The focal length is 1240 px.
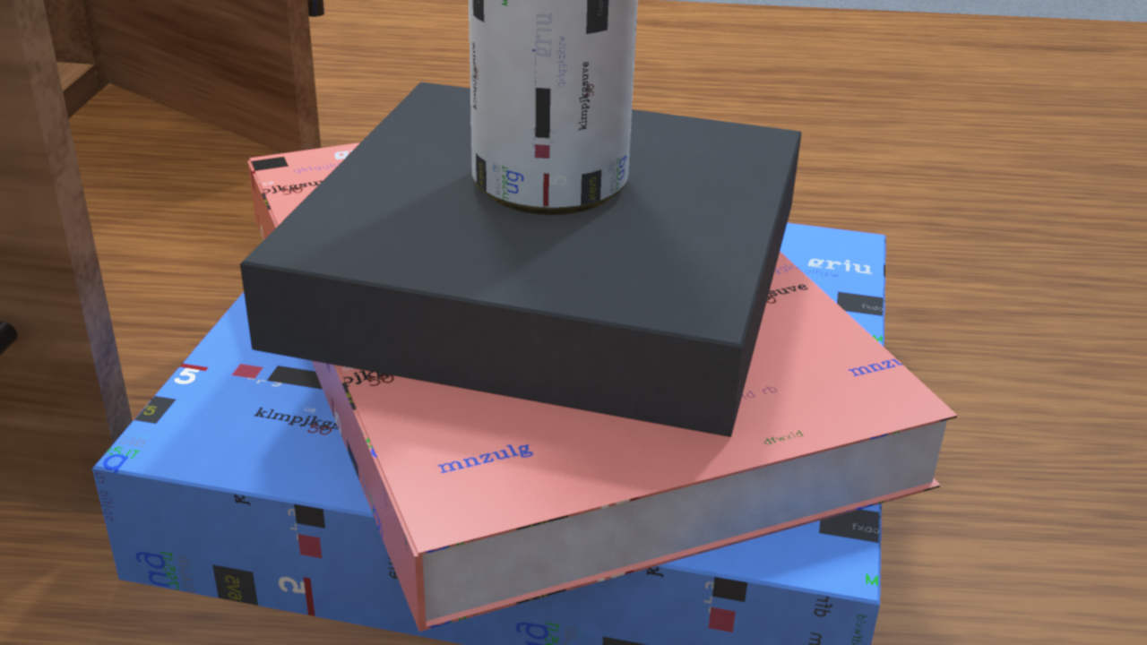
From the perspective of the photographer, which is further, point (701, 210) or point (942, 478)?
point (942, 478)

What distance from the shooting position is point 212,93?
704 millimetres

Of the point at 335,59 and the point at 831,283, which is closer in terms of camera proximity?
the point at 831,283

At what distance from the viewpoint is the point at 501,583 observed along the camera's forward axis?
339 mm

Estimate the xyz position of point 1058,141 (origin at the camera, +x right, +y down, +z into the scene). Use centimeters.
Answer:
(28.8, -10.8, 73.4)

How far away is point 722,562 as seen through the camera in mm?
359

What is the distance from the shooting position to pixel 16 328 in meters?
0.397

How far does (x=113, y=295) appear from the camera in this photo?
1.851 feet

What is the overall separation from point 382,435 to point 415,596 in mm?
51

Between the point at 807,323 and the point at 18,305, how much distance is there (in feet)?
0.838

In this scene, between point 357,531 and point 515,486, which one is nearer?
point 515,486

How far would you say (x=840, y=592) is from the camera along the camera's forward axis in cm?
35.0

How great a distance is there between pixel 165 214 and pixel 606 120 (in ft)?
1.066

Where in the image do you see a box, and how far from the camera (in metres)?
(532, 284), 0.368 metres

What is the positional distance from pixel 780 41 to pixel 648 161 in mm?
460

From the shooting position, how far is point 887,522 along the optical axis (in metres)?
0.449

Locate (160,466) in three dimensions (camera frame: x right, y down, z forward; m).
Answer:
(-0.130, 0.045, 0.389)

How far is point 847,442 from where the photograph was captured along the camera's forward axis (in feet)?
1.185
